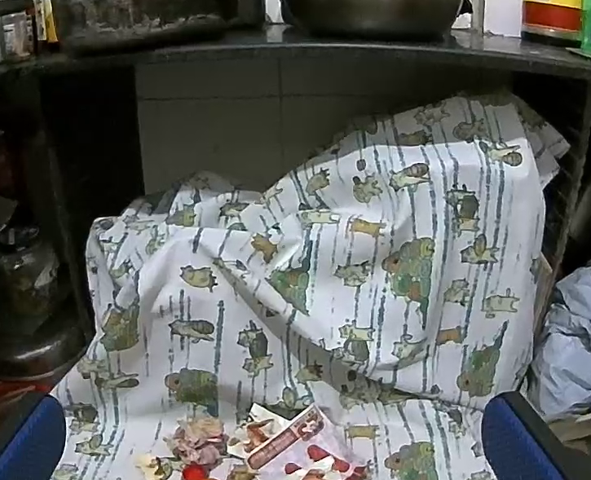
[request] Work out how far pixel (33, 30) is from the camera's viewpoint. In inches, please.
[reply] 26.3 in from the camera.
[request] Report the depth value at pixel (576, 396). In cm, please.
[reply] About 65.4 cm.
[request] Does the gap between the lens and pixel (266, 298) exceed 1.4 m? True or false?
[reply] False.
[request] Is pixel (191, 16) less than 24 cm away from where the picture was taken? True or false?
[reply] False.
